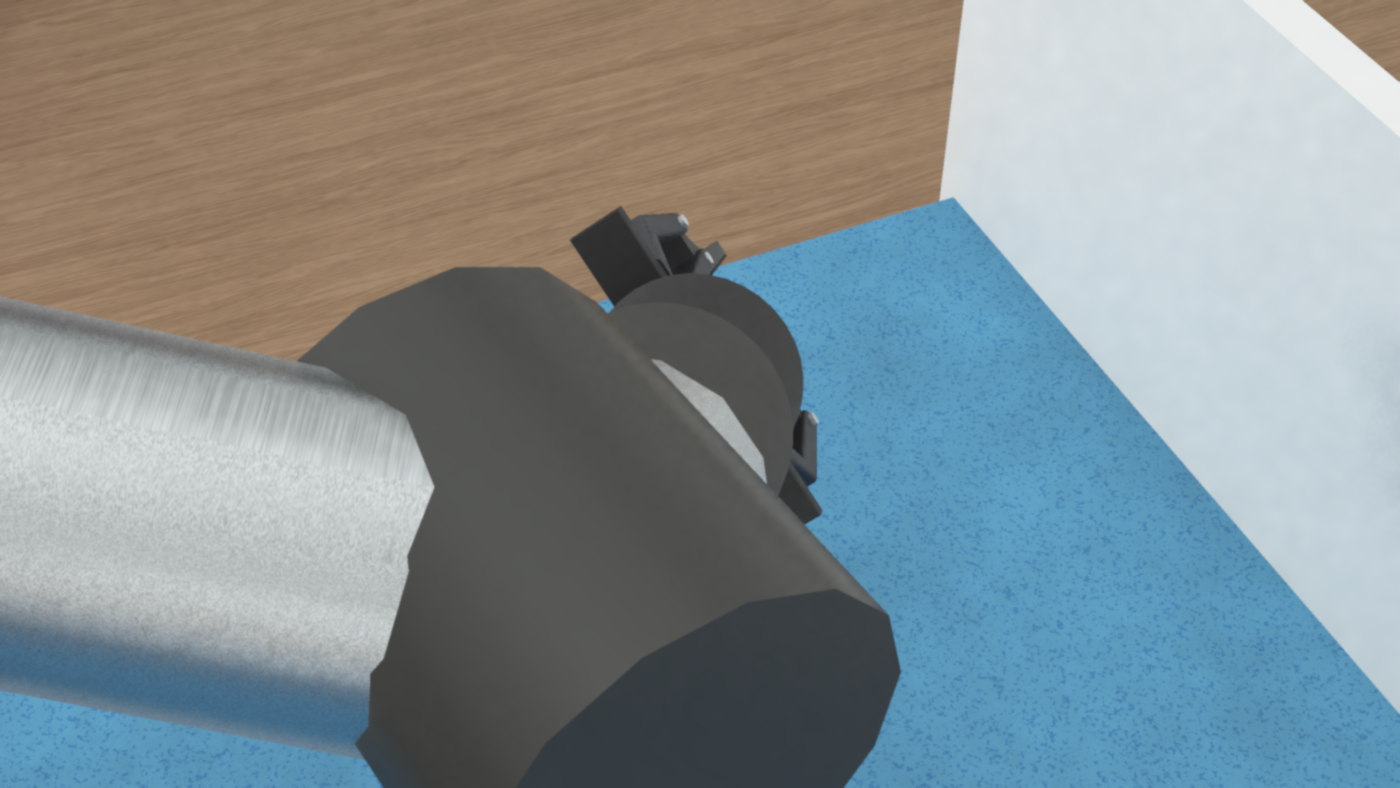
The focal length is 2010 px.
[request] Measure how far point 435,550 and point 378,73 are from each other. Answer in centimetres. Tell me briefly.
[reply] About 209 cm, straight-line.
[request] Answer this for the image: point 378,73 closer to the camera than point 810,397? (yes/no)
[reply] No
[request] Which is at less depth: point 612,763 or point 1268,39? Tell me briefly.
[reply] point 612,763
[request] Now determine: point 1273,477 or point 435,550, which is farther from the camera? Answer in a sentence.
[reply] That would be point 1273,477.
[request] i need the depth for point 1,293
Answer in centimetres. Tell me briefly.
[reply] 212 cm.
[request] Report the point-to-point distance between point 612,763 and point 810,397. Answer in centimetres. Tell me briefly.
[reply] Estimated: 54 cm.
